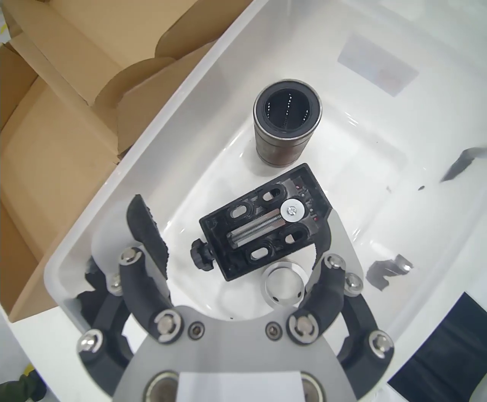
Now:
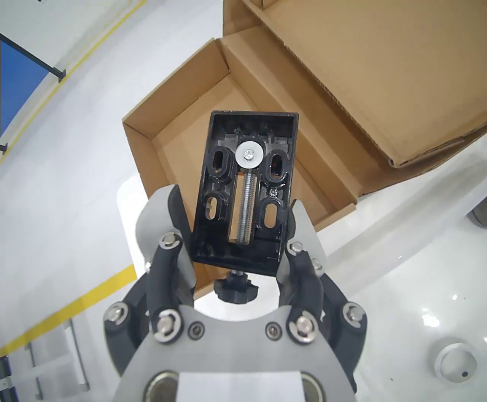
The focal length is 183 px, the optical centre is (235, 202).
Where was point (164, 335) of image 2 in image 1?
on the gripper
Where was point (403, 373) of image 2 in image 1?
[255, 316]
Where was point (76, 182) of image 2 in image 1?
out of view
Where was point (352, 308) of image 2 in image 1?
on the gripper
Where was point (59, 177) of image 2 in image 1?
out of view
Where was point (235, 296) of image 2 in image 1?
moved
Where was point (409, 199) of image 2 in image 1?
[210, 144]
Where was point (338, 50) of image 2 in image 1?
[103, 17]
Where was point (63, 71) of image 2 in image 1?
out of view
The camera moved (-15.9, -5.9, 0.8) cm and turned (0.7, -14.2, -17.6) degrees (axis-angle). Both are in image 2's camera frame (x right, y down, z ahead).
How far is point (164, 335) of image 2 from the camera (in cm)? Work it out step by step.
Match in image 1: it moves with the camera, so can't triangulate
Depth ≈ 5.6 cm
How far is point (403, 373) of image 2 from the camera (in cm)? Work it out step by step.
Match in image 1: (255, 316)
Lens distortion: too large to triangulate
Depth ≈ 17.7 cm
